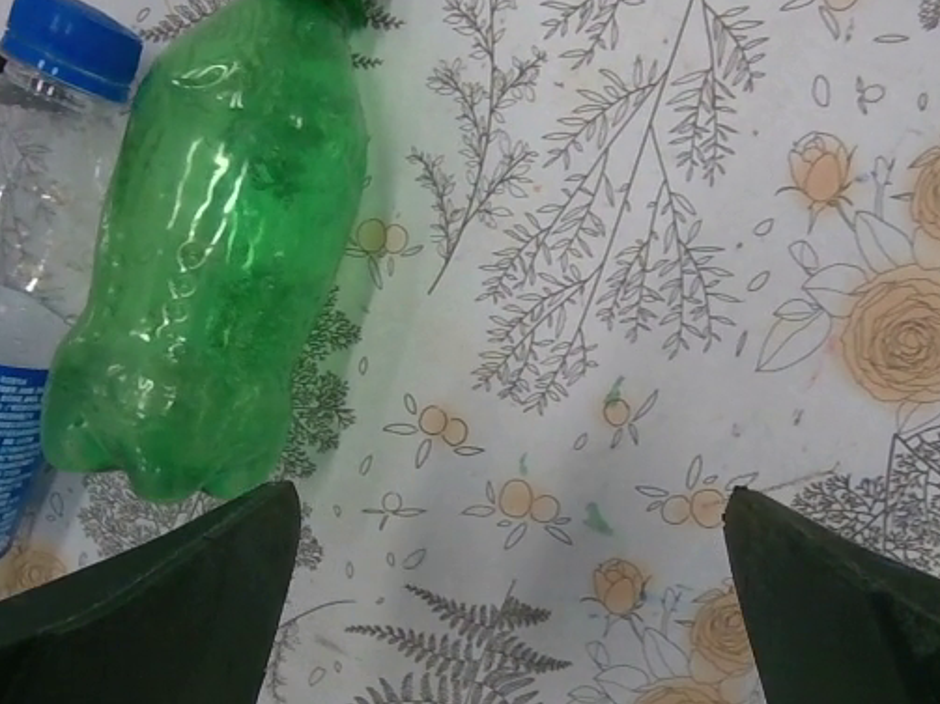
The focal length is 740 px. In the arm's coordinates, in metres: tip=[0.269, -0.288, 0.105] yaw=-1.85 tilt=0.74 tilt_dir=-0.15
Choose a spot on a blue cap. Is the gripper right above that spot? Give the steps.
Blue cap: at (62, 36)
Where the gripper would land: (548, 433)
Error right in the picture ≈ -0.122 m
Error up in the picture ≈ 0.109 m
Picture right, in the arm's axes = (cos(yaw), sin(yaw)) = (cos(-1.85), sin(-1.85)) = (-0.276, -0.961)
Picture up, in the arm's axes = (-sin(yaw), cos(yaw)) = (0.961, -0.276)
Move = error right × picture right + error up × picture up = -0.122 × (-0.276, -0.961) + 0.109 × (0.961, -0.276) = (0.138, 0.087) m
New position = tip + move = (0.269, -0.288) + (0.138, 0.087) = (0.407, -0.201) m
Length of the move = √(0.138² + 0.087²) = 0.163 m
Lined up (within 0.02 m)? 0.163 ≥ 0.02, so no
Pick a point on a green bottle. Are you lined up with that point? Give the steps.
Green bottle: at (228, 213)
Where the gripper would land: (548, 433)
Error right in the picture ≈ -0.073 m
Error up in the picture ≈ 0.062 m
Picture right, in the arm's axes = (cos(yaw), sin(yaw)) = (cos(-1.85), sin(-1.85)) = (-0.276, -0.961)
Picture up, in the arm's axes = (-sin(yaw), cos(yaw)) = (0.961, -0.276)
Move = error right × picture right + error up × picture up = -0.073 × (-0.276, -0.961) + 0.062 × (0.961, -0.276) = (0.080, 0.053) m
New position = tip + move = (0.269, -0.288) + (0.080, 0.053) = (0.349, -0.235) m
Length of the move = √(0.080² + 0.053²) = 0.096 m
Lined up (within 0.02 m)? 0.096 ≥ 0.02, so no
